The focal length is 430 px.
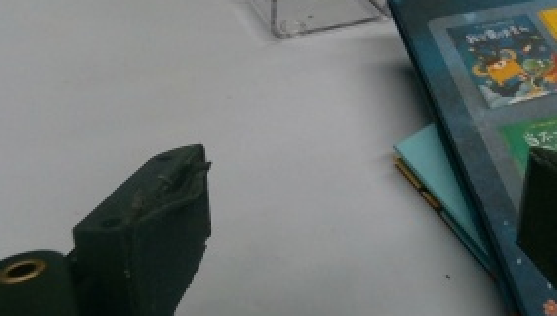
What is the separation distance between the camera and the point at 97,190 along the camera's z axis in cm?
18.6

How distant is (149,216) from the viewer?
72 millimetres

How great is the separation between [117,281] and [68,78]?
195 mm

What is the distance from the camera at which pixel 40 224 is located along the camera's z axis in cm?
16.7

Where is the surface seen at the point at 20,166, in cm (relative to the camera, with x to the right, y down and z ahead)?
(-10.3, 0.3, 18.3)

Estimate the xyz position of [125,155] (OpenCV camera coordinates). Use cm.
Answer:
(-7.0, -0.2, 20.7)

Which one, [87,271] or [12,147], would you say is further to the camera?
[12,147]

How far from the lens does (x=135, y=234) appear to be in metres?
0.068

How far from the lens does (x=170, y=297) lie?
0.263ft

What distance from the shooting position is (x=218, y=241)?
0.187m

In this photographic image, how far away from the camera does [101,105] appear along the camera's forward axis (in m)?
0.227

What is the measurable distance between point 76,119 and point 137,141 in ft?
0.097

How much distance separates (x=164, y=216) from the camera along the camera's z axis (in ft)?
0.251

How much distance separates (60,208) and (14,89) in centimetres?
7.7

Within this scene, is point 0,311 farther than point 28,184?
No

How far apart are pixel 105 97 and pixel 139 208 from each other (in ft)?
0.582

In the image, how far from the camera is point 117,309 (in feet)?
0.231

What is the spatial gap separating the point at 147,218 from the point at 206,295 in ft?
0.341

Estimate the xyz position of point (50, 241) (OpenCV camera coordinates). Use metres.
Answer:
(-0.081, 0.030, 0.163)
